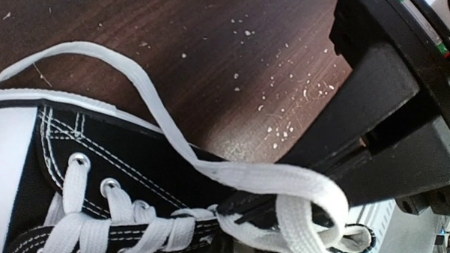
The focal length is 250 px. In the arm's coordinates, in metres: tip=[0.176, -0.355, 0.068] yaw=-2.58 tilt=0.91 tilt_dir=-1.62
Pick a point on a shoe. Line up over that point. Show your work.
Shoe: pixel (86, 165)
Where the gripper would land: (244, 236)
Offset right in the image ≈ -0.060 m
Offset up in the image ≈ 0.025 m
Image right, in the arm's axes = (cos(yaw), sin(yaw)) = (cos(-2.58), sin(-2.58)) = (-0.846, -0.533)
Image up, in the arm's axes = (-sin(yaw), cos(yaw)) = (0.533, -0.846)
Move = offset right * image right + offset up * image up = -0.060 * (-0.846, -0.533) + 0.025 * (0.533, -0.846) = (0.064, 0.011) m
New position = tip + move = (0.176, -0.355) + (0.064, 0.011) = (0.240, -0.344) m
Distance to move = sqrt(0.064^2 + 0.011^2) = 0.065 m
Lined up already (within 0.02 m)? 0.065 >= 0.02, so no
